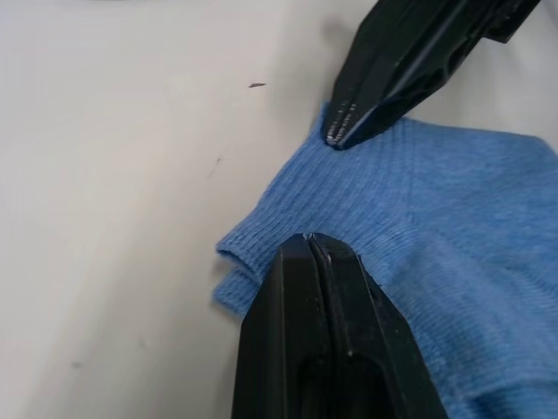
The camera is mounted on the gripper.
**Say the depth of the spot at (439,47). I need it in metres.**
The spot at (439,47) sits about 0.108 metres away.

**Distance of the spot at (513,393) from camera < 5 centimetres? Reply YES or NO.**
NO.

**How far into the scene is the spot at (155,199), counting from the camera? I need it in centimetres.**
About 11.5 centimetres from the camera.

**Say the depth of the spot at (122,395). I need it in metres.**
Depth: 0.085 metres.

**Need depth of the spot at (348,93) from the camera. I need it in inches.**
The camera is 4.6 inches from the spot at (348,93).

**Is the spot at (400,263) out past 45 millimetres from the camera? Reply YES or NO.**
YES.

